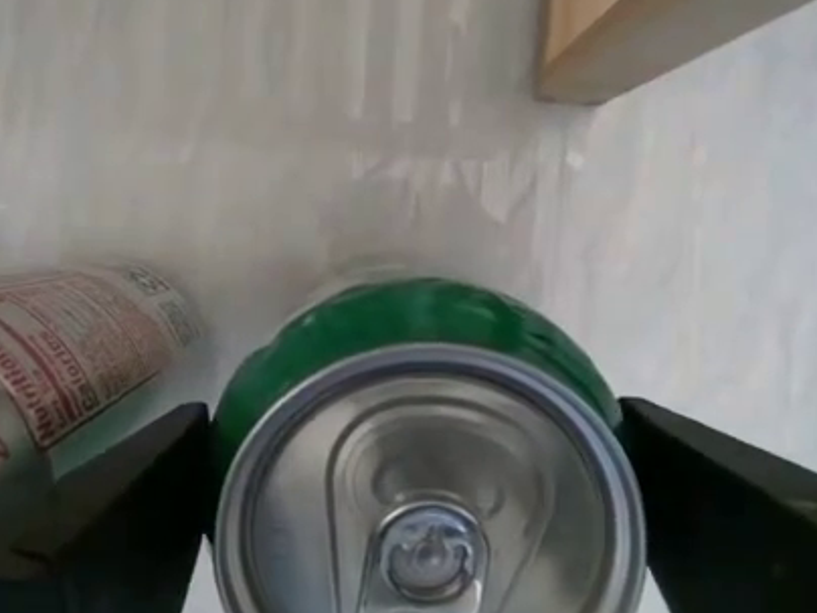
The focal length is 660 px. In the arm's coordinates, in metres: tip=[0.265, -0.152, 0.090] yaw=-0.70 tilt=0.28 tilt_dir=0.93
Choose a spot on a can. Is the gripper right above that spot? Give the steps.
Can: at (431, 527)
Spot straight below the gripper: (406, 439)
Gap right in the image ≈ 0.002 m
Gap up in the image ≈ -0.004 m
Image right, in the arm's axes = (cos(yaw), sin(yaw)) = (cos(-0.70), sin(-0.70)) = (0.765, -0.644)
Image up, in the arm's axes = (-sin(yaw), cos(yaw)) = (0.644, 0.765)
Move = gap right × image right + gap up × image up = 0.002 × (0.765, -0.644) + (-0.004) × (0.644, 0.765) = (-0.001, -0.004) m
Target = tip + move = (0.265, -0.152) + (-0.001, -0.004) = (0.264, -0.156) m
Distance to move = √((-0.001)² + (-0.004)²) = 0.004 m
Lined up (within 0.02 m)? 0.004 < 0.02, so yes
